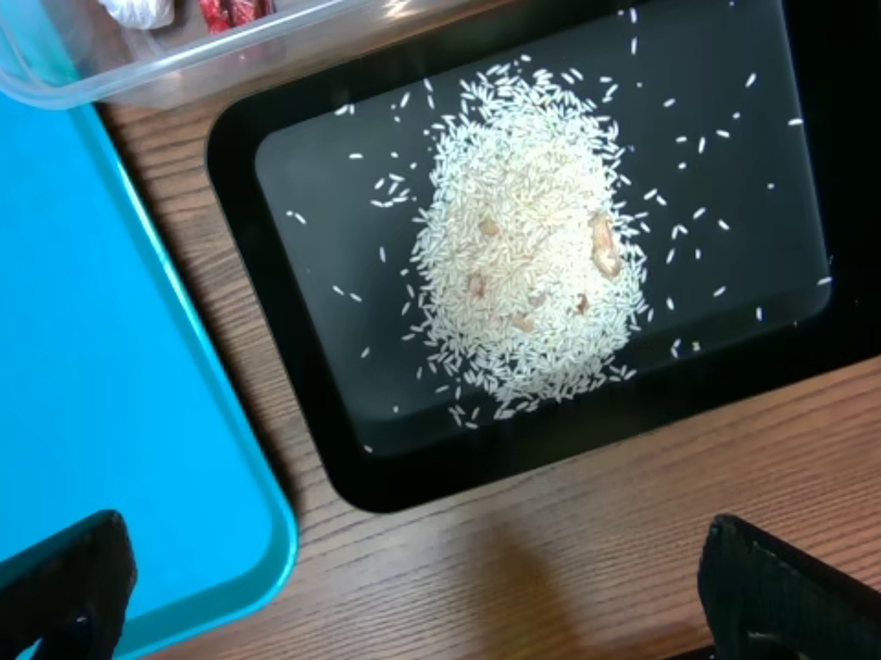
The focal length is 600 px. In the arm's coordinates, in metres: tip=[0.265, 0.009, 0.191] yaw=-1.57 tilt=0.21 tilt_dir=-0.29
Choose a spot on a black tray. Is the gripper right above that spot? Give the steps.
Black tray: at (815, 264)
Where the gripper would land: (389, 309)
Gap right in the picture ≈ 0.207 m
Gap up in the picture ≈ 0.023 m
Picture right, in the arm's axes = (cos(yaw), sin(yaw)) = (cos(-1.57), sin(-1.57)) = (0.001, -1.000)
Picture up, in the arm's axes = (-sin(yaw), cos(yaw)) = (1.000, 0.001)
Move = gap right · picture right + gap up · picture up = 0.207 · (0.001, -1.000) + 0.023 · (1.000, 0.001) = (0.023, -0.207) m
Goal = tip + move = (0.265, 0.009) + (0.023, -0.207) = (0.288, -0.198) m
Length of the move = √(0.023² + (-0.207)²) = 0.208 m
Lined up (within 0.02 m)? 0.208 ≥ 0.02, so no
